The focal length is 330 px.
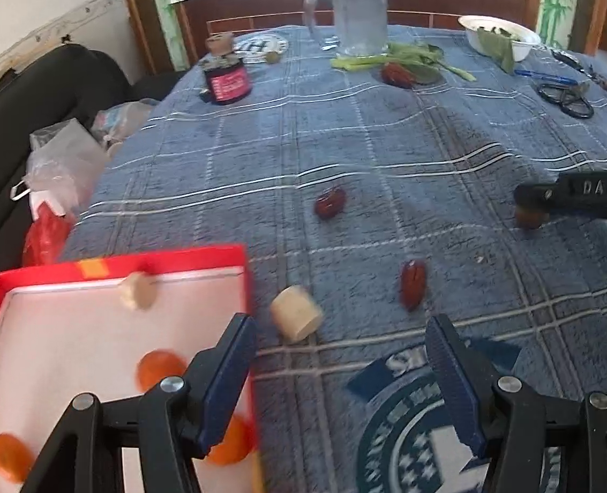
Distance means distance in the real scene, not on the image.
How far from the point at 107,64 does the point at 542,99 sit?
1.351m

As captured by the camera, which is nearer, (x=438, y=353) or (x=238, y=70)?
(x=438, y=353)

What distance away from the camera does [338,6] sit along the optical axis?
0.372 metres

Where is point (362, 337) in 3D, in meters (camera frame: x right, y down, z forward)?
(0.034, 0.054, 0.187)

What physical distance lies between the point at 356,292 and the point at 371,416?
0.079 m

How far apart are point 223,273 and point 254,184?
0.097 metres

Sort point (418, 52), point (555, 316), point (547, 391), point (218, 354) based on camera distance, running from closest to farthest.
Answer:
point (218, 354) < point (547, 391) < point (555, 316) < point (418, 52)

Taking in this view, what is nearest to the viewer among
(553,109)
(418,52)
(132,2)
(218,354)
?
(218,354)

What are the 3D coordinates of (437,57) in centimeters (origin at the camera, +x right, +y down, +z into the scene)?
(20.1, -29.3, 42.0)

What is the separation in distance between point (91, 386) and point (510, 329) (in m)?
0.274

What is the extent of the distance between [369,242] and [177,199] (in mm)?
178

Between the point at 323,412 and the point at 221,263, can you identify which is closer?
the point at 323,412

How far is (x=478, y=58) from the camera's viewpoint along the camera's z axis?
42.7 centimetres

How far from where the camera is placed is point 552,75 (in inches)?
14.61

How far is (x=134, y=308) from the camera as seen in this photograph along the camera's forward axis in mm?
200

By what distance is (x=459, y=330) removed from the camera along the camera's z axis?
0.179 metres

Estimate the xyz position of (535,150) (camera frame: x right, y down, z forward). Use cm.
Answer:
(23.8, -9.9, 27.0)

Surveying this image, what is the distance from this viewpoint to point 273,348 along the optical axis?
190 millimetres

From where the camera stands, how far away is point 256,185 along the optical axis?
284 mm

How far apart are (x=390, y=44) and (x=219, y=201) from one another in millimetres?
371

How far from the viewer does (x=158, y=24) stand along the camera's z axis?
3.682 ft

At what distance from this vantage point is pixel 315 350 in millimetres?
186
